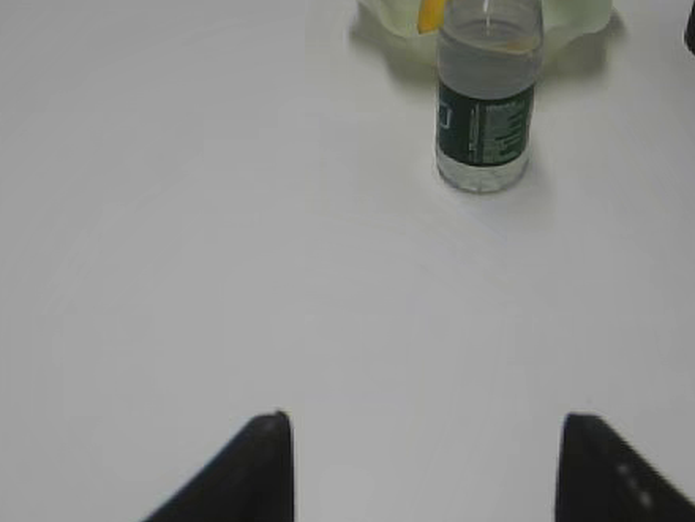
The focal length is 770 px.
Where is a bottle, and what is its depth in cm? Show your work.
Location: (492, 29)
Edge pixels: (438, 50), (542, 52)
Size in pixels = √((542 − 438)² + (52 − 50)²) = 104 px
Real size ≈ 5.8 cm
Depth = focal length × real size / size in pixels = 770 × 5.8 / 104 = 42.9 cm
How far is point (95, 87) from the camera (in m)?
0.566
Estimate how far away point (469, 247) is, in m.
0.462
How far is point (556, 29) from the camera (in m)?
0.551
